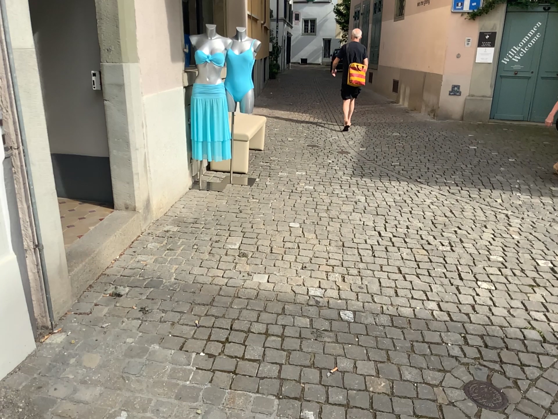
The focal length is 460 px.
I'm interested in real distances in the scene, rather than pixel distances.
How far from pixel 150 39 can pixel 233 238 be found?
65.0 inches

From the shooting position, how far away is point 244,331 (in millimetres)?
2451

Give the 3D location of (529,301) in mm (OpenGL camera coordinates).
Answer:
(1628, -582, -2955)

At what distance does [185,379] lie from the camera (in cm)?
207

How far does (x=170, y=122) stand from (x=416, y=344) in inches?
108

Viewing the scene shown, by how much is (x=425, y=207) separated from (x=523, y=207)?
1.14 meters

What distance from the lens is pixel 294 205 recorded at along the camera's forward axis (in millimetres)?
4473

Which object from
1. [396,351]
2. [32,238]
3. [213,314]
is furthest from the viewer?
[213,314]

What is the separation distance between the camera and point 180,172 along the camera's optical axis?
440 cm

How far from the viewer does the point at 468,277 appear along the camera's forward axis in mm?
3215

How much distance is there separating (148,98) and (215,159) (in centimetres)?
123

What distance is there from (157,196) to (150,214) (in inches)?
7.2

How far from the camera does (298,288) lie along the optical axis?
2.94 m

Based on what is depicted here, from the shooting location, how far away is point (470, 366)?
2.31m

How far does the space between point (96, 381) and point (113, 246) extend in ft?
4.06

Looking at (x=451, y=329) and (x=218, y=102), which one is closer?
(x=451, y=329)

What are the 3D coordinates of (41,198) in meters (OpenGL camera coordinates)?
(-1.12, 0.05, -2.22)

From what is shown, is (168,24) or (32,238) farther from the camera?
(168,24)

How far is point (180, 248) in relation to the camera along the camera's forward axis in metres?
3.36

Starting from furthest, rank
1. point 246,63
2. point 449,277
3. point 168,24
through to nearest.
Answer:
point 246,63 → point 168,24 → point 449,277

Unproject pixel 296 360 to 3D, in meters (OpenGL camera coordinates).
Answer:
(0.11, -0.73, -2.26)

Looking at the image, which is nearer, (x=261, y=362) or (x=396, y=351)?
(x=261, y=362)

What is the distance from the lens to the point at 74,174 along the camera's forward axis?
376 cm
